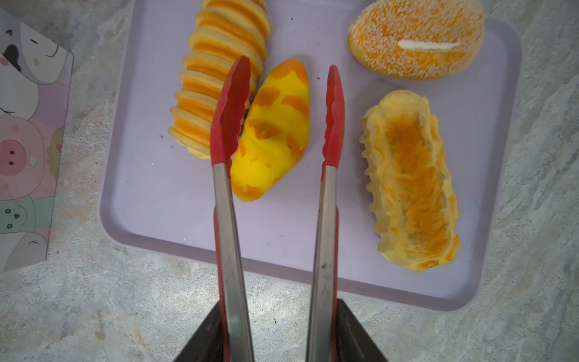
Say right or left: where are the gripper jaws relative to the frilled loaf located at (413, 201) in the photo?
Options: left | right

left

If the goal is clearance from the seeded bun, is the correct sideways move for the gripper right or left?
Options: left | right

left

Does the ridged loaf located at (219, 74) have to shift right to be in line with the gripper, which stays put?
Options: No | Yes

Yes

